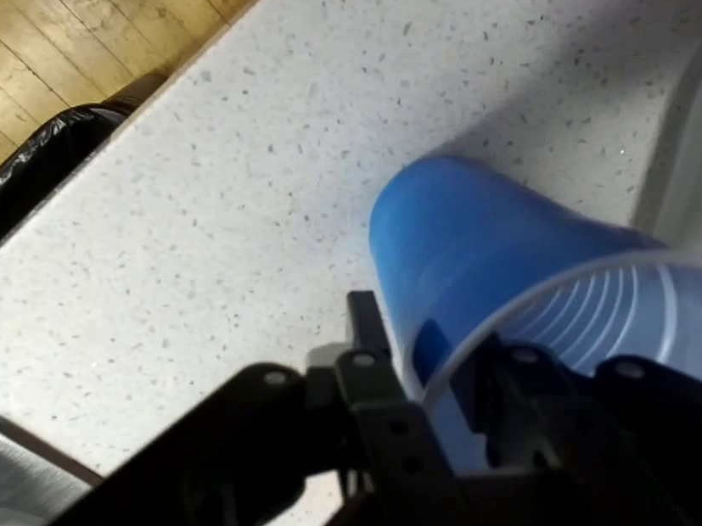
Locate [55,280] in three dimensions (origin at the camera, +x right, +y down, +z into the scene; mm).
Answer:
(-117, 7, 236)

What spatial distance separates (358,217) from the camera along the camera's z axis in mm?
248

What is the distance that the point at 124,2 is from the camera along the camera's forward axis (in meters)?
0.981

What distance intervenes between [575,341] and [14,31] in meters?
1.063

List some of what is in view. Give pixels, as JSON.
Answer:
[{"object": "blue cup", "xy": [471, 223]}]

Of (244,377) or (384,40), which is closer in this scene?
(244,377)

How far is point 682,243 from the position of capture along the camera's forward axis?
275mm

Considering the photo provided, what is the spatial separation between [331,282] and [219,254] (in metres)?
0.048

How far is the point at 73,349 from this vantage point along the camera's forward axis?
0.822 feet

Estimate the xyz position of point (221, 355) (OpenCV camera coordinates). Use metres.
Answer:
(-0.056, 0.040, 0.264)

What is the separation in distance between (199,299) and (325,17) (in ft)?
0.389

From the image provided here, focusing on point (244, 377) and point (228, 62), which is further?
point (228, 62)

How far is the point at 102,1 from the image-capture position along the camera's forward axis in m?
0.974

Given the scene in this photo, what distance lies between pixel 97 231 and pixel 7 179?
1.349 ft

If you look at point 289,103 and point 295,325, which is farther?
point 295,325

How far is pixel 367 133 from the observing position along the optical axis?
23.3 centimetres

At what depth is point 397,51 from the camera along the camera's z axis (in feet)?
0.730

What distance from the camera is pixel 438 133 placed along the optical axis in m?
0.238
